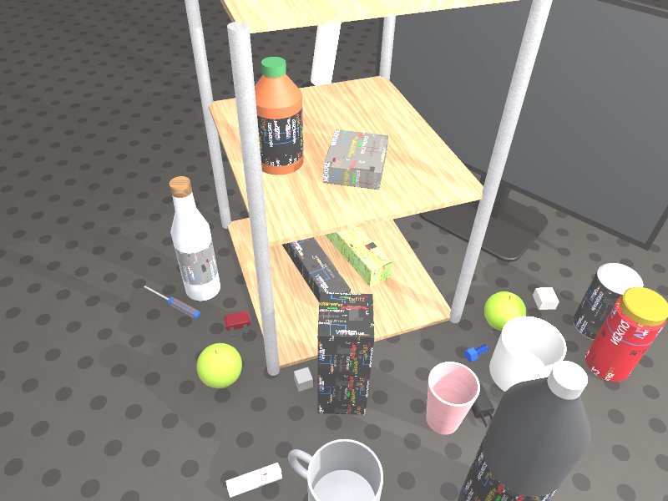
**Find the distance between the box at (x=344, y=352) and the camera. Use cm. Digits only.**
68.4

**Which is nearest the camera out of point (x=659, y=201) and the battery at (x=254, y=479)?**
battery at (x=254, y=479)

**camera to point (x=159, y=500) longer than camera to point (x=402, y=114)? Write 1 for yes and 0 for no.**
0

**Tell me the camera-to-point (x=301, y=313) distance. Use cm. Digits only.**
91.3

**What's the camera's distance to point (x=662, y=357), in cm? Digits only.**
87.3

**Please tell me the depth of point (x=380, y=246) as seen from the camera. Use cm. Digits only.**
103.2

